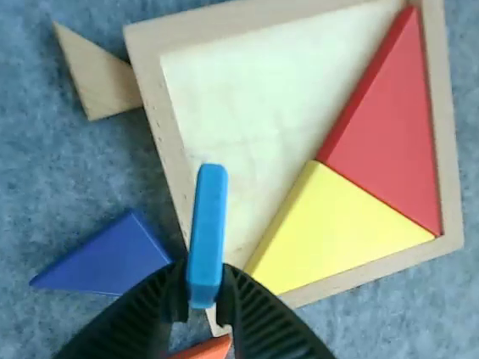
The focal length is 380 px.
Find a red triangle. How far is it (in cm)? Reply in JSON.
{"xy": [392, 137], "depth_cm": 15.8}
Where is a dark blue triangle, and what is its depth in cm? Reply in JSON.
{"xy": [108, 261], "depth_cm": 14.6}
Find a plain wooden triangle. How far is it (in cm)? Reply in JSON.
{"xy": [97, 78], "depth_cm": 13.4}
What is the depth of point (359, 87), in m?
0.15
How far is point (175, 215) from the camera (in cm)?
15.7
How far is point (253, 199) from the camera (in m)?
0.16
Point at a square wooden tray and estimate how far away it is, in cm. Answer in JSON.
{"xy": [148, 107], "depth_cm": 13.4}
